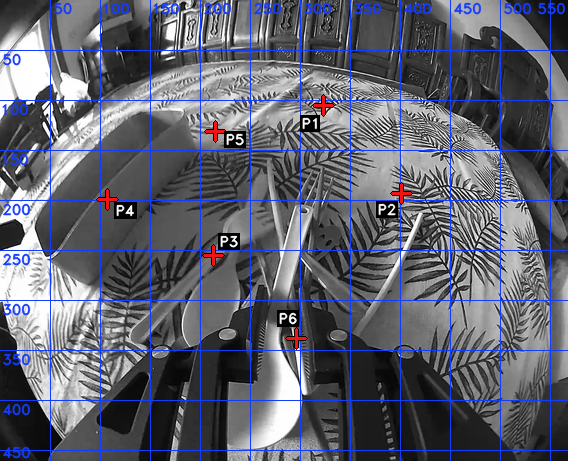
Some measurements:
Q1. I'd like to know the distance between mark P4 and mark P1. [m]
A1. Just about 0.321 m.

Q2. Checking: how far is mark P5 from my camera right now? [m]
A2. Around 0.260 m.

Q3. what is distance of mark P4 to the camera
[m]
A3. It's roughly 0.138 m from the lens.

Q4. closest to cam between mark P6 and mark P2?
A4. It looks like mark P6 is nearer.

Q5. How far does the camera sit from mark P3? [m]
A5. Maybe 0.154 m.

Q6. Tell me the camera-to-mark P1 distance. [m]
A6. I'd say 0.298 m.

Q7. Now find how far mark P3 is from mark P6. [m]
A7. approx 0.082 m

